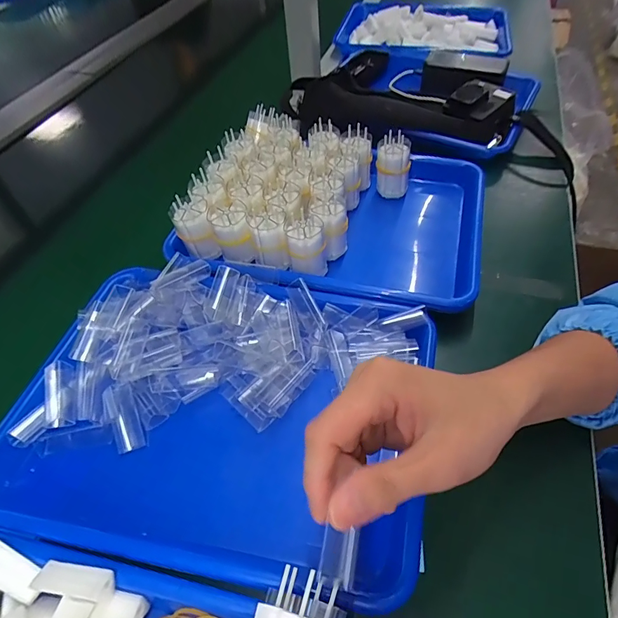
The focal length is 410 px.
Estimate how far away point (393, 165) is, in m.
0.472
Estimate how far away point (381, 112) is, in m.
0.574
